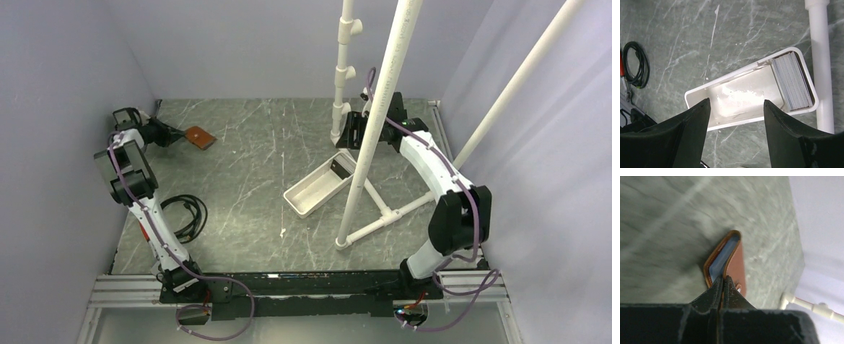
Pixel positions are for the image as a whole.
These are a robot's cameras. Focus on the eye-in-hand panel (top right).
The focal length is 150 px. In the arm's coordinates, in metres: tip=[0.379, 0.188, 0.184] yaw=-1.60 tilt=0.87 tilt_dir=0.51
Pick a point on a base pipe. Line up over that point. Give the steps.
Base pipe: pixel (820, 63)
Going straight down, the gripper lands at: (785, 81)
Error right in the image ≈ 0.060 m
Error up in the image ≈ 0.037 m
Image right, in the arm's axes = (cos(yaw), sin(yaw)) = (cos(-1.60), sin(-1.60)) = (-0.029, -1.000)
Image up, in the arm's axes = (-sin(yaw), cos(yaw)) = (1.000, -0.029)
Move = error right * image right + error up * image up = 0.060 * (-0.029, -1.000) + 0.037 * (1.000, -0.029) = (0.035, -0.061) m
Goal = tip + move = (0.379, 0.188) + (0.035, -0.061) = (0.414, 0.127) m
Distance to move = sqrt(0.035^2 + (-0.061)^2) = 0.070 m
Lined up already (within 0.02 m)? 0.070 >= 0.02, so no
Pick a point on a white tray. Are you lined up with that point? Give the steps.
White tray: pixel (696, 96)
Going straight down, the gripper lands at: (785, 81)
Error right in the image ≈ -0.194 m
Error up in the image ≈ -0.044 m
Image right, in the arm's axes = (cos(yaw), sin(yaw)) = (cos(-1.60), sin(-1.60)) = (-0.029, -1.000)
Image up, in the arm's axes = (-sin(yaw), cos(yaw)) = (1.000, -0.029)
Move = error right * image right + error up * image up = -0.194 * (-0.029, -1.000) + (-0.044) * (1.000, -0.029) = (-0.038, 0.195) m
Goal = tip + move = (0.379, 0.188) + (-0.038, 0.195) = (0.341, 0.383) m
Distance to move = sqrt((-0.038)^2 + 0.195^2) = 0.199 m
Lined up (within 0.02 m)? 0.199 >= 0.02, so no
